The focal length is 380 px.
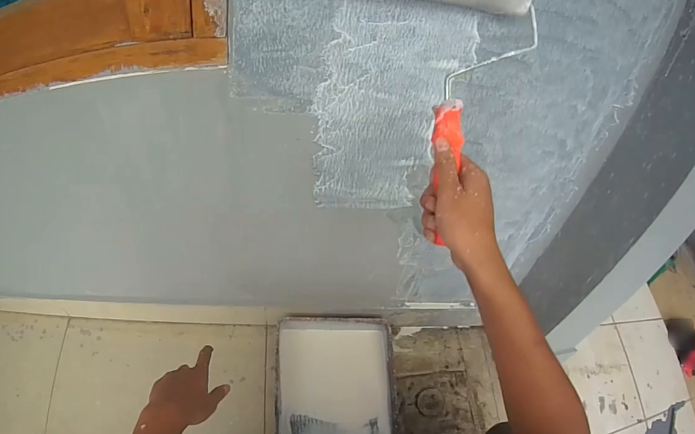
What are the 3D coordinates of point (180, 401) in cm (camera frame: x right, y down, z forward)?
(-20.7, 22.1, 39.3)

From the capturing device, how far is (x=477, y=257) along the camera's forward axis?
0.35 m

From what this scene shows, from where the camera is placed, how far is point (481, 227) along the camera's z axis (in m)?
0.35

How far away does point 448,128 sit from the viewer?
0.39m

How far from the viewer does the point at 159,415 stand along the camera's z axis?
36.0 cm

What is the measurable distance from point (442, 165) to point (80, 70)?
0.51 metres

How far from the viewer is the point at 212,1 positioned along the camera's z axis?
398 millimetres

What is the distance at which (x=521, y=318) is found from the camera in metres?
0.33

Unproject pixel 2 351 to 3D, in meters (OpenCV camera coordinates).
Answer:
(-1.019, 0.344, 0.712)

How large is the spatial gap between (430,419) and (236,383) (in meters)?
0.48

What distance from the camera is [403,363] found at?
3.014 ft

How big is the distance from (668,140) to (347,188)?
1.897 feet

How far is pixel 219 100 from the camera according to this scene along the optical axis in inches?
19.90

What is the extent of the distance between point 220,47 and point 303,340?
68.1 centimetres

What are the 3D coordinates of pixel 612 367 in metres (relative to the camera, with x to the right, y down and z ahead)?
(0.961, 0.492, 1.032)

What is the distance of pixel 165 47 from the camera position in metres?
0.43

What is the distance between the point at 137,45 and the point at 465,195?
456 millimetres

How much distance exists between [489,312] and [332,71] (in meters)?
0.36
